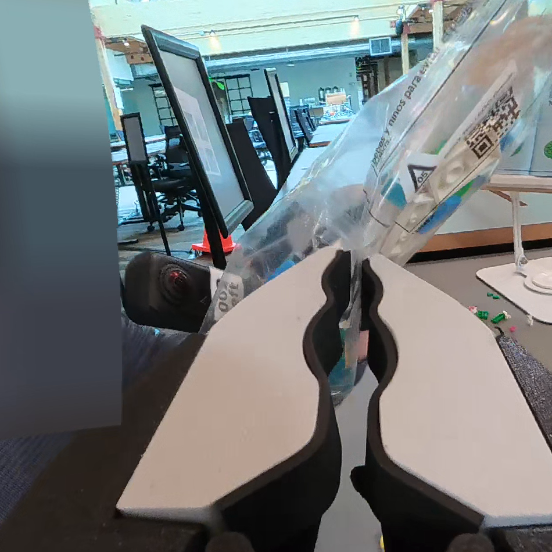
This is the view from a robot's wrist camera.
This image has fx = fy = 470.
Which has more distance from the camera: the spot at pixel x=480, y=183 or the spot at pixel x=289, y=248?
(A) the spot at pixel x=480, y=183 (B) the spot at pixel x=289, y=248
B
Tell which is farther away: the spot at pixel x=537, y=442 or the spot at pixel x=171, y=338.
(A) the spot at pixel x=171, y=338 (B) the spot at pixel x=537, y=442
A
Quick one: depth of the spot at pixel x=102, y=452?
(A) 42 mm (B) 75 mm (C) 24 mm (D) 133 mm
B
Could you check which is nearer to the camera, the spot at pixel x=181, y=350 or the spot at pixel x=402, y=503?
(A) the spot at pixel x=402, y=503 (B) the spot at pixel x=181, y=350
A
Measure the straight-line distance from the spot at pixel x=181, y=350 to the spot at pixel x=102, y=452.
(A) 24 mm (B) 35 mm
A
